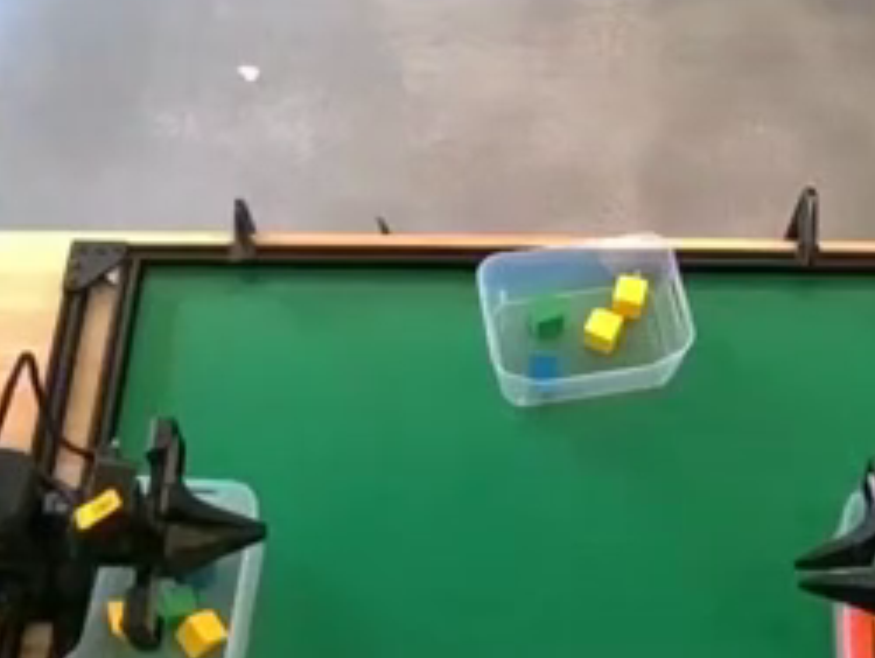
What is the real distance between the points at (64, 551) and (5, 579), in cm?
10.1
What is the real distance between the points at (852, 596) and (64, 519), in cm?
61.2
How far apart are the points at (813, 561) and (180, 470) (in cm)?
52.4
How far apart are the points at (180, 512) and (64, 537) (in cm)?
8.5
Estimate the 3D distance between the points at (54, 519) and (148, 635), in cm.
12.1
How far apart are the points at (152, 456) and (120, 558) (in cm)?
8.4
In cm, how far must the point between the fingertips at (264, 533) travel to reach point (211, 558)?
4.6
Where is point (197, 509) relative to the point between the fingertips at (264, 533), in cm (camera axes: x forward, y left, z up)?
-1.1, 5.0, 2.0
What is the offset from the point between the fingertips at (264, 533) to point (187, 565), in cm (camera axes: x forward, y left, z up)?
-0.2, 6.0, -2.5
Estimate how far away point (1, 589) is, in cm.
91.3
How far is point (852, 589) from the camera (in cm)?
86.9
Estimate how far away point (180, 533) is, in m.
0.851
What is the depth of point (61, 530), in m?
0.842
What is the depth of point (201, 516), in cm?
86.9
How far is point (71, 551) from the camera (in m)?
0.843
